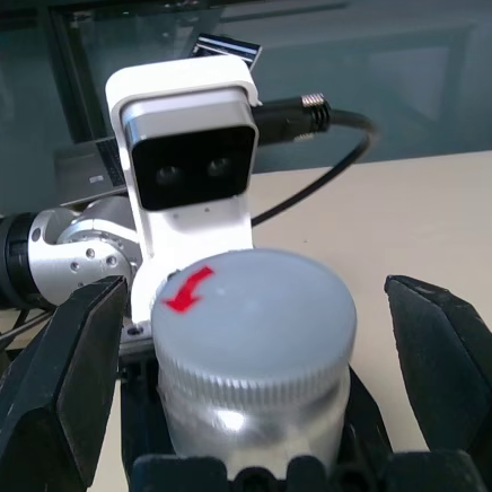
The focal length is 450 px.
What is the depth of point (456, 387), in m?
0.088
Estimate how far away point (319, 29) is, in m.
0.955
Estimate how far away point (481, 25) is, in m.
0.973
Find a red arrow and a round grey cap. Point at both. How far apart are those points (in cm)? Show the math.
Red arrow: pixel (184, 300), depth: about 12.0 cm
Round grey cap: pixel (254, 325), depth: about 10.9 cm
Offset across the image: about 1.9 cm
Depth offset = 12.0 - 10.9 = 1.1 cm
Total distance = sqrt(offset across the image^2 + depth offset^2) = sqrt(1.9^2 + 1.1^2) = 2.2 cm
